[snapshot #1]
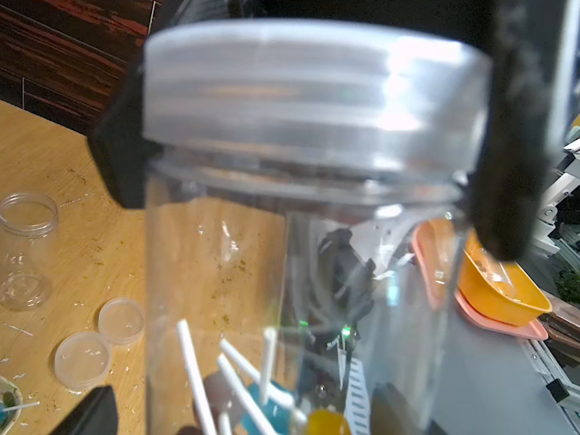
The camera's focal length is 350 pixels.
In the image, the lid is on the left.
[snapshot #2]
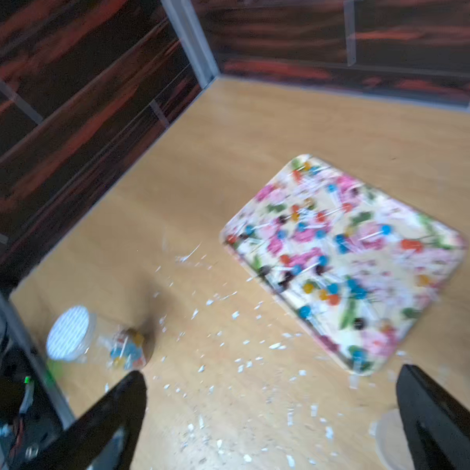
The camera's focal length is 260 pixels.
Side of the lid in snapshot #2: left.
